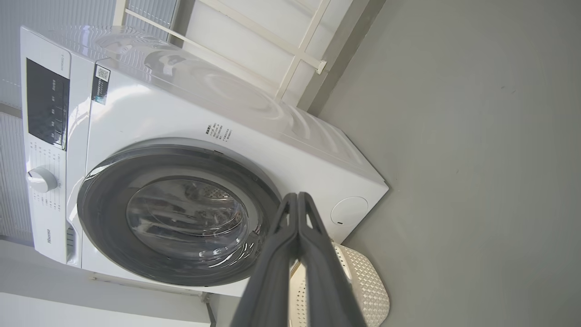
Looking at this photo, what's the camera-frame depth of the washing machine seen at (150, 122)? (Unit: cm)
41.4
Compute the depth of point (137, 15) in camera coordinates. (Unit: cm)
95.6
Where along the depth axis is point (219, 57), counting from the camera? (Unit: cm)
111.3
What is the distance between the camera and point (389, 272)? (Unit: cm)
52.6
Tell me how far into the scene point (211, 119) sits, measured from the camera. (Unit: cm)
42.8
